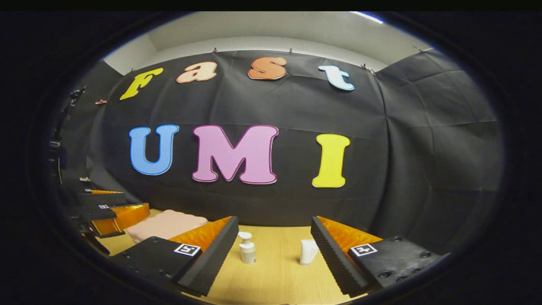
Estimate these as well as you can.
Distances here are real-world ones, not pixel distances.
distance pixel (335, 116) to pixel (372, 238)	64.4 centimetres.
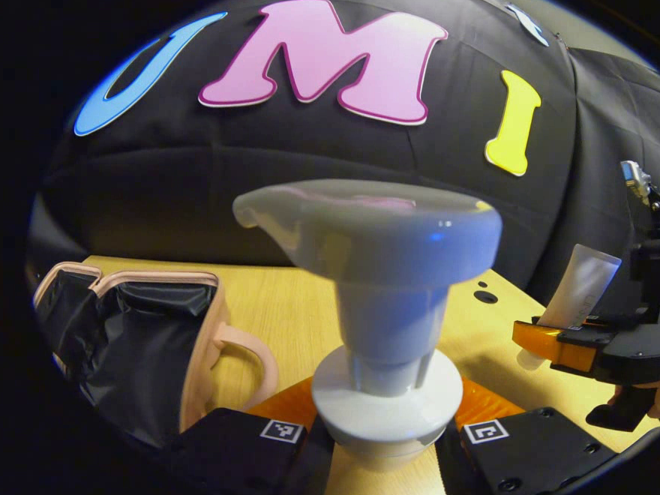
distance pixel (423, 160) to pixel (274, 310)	36.3 centimetres.
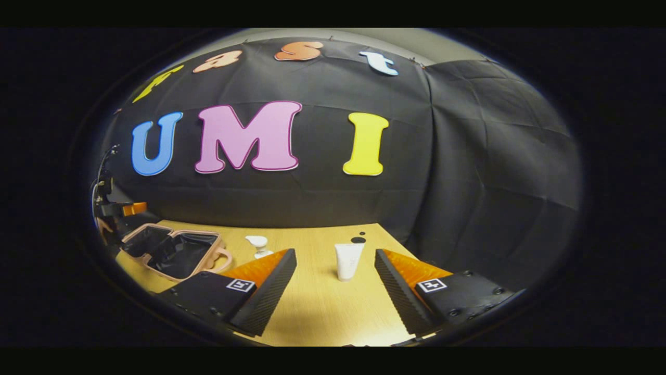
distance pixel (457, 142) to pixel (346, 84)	58.4 centimetres.
